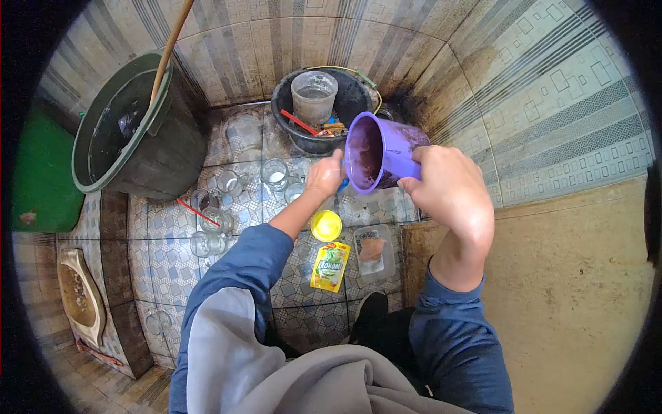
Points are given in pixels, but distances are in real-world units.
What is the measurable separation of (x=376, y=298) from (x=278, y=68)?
82.5 cm

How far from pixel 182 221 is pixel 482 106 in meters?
0.99

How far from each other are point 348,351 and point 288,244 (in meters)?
0.22

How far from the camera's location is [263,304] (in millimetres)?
276

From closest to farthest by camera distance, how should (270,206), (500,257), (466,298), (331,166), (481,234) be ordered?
(481,234) < (466,298) < (500,257) < (331,166) < (270,206)

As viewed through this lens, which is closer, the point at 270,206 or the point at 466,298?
the point at 466,298

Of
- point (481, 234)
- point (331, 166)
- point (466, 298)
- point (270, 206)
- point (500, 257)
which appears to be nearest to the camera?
point (481, 234)

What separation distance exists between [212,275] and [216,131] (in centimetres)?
64.2

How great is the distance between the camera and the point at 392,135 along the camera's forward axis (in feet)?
0.97

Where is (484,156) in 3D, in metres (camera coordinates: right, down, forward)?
(0.362, -0.138, 0.413)

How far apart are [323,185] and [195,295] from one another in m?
0.31

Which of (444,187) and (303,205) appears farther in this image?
(303,205)

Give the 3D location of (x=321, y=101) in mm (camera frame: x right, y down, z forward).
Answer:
(-41, -313, 533)

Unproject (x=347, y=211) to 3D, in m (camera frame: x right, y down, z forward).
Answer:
(0.037, -0.007, 0.717)

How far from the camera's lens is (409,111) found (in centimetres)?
73.1

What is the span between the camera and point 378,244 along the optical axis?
2.187 ft

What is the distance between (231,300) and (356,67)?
712 mm

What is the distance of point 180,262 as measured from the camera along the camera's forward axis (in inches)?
23.42

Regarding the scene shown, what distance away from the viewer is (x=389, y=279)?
2.348 feet

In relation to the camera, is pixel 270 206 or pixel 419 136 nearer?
pixel 419 136

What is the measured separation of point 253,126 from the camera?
692mm

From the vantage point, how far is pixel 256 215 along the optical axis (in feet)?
2.18

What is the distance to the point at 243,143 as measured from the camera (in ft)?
2.24
